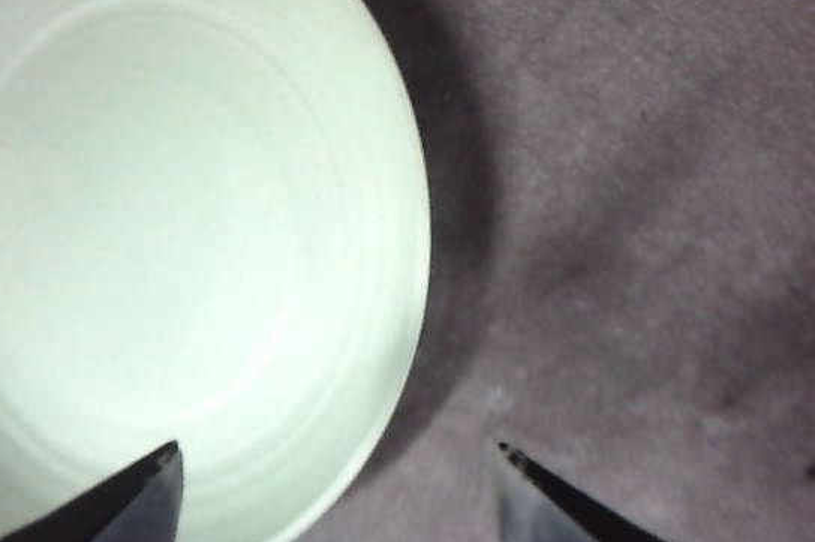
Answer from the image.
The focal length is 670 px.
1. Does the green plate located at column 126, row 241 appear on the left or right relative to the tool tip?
left
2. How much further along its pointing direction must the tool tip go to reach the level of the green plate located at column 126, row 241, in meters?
0.092 m
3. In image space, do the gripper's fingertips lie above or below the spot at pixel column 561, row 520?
above
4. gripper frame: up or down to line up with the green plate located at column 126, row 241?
up
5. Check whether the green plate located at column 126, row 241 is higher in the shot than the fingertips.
yes
